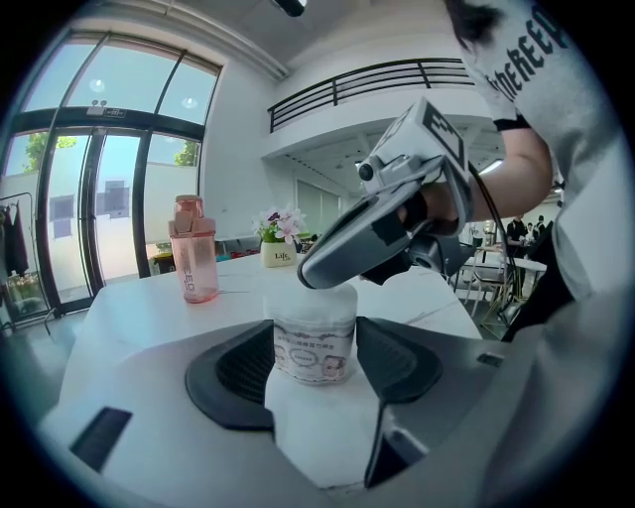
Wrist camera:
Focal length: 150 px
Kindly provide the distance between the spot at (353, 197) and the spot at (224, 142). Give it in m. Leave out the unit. 4.99
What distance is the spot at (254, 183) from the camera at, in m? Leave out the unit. 2.67
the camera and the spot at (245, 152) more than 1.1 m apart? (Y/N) Y
